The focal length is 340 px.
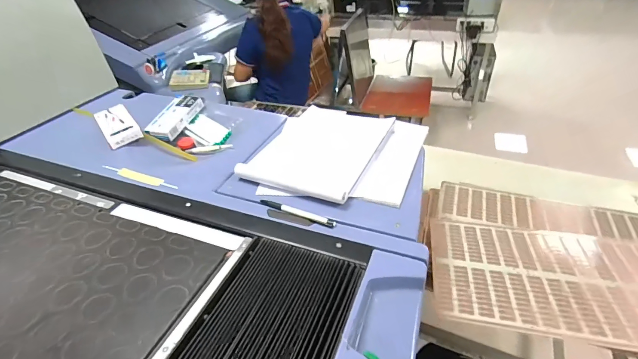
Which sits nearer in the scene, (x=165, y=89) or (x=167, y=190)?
(x=167, y=190)

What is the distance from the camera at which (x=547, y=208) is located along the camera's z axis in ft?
2.398

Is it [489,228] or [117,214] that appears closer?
[117,214]

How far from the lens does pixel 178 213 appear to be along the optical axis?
573 mm

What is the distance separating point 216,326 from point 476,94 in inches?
100.07

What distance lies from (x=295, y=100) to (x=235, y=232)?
1.305m

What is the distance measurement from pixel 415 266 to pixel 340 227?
0.125 metres

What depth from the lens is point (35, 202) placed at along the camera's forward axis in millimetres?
625

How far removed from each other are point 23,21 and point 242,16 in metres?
1.621

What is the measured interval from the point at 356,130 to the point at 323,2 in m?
1.983

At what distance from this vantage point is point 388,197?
0.563 metres

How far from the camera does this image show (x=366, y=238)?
0.503 m

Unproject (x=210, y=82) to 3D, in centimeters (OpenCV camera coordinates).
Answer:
(-48.7, -43.1, 151.1)

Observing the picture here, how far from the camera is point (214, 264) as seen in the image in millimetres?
487

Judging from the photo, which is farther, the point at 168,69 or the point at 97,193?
the point at 168,69

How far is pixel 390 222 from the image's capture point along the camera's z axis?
0.522m

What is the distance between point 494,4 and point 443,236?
6.552 feet

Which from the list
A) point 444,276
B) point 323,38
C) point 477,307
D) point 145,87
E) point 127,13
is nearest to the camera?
point 477,307

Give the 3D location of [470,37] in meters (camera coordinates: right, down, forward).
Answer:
(1.023, -0.957, 2.277)

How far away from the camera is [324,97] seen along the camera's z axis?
243.8cm

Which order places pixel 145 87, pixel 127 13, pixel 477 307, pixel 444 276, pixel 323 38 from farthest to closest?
pixel 323 38 > pixel 127 13 > pixel 145 87 > pixel 444 276 > pixel 477 307

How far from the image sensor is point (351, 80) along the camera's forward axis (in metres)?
2.101

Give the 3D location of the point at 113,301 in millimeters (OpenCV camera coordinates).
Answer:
(-268, 159, 440)
